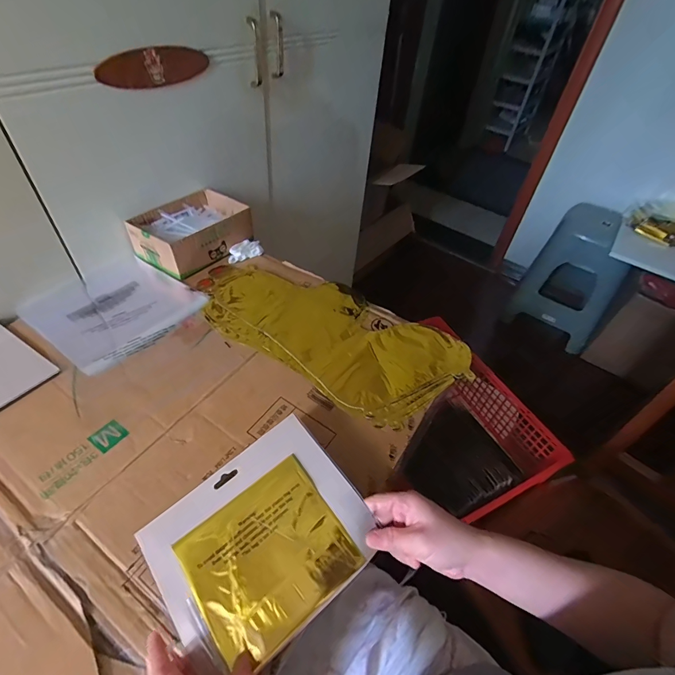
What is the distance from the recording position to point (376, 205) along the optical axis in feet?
6.429

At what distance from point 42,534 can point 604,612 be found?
0.535 m

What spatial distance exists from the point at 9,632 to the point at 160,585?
117 mm

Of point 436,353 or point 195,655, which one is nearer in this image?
point 195,655

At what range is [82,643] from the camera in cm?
31.3

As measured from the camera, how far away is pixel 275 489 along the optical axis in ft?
1.252

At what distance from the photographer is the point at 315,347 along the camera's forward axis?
1.812 feet

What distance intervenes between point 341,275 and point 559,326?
118.6 cm

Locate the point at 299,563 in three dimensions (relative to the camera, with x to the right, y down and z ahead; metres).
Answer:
(-0.036, 0.213, 0.351)

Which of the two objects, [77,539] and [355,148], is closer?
[77,539]

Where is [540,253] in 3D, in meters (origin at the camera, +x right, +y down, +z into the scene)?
(1.161, -0.478, 2.136)

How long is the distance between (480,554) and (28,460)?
484 mm

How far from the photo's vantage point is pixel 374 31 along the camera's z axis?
40.41 inches

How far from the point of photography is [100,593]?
1.107 ft

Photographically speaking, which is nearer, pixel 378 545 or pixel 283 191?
pixel 378 545

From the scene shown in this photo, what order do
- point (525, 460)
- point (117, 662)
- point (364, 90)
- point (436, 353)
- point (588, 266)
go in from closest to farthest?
point (117, 662) < point (436, 353) < point (525, 460) < point (364, 90) < point (588, 266)

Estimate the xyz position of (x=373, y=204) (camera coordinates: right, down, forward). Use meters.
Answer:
(0.192, -0.699, 1.965)

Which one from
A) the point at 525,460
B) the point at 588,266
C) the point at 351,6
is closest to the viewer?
the point at 525,460

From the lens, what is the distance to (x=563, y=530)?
2.469 feet

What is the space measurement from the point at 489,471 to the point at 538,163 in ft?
5.033

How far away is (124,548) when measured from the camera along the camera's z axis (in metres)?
0.362

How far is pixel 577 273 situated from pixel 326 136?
159.0 cm

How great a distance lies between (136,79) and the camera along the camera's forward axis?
56.4 centimetres
